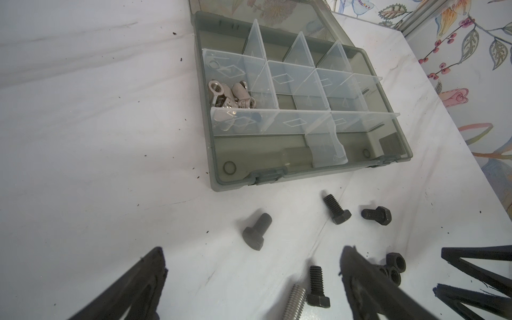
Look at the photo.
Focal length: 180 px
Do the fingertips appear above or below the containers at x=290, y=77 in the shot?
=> below
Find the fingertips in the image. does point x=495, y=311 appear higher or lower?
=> lower
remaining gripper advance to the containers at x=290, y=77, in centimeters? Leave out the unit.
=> 19.9
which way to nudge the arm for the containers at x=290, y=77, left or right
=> right
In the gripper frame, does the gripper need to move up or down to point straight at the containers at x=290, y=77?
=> up
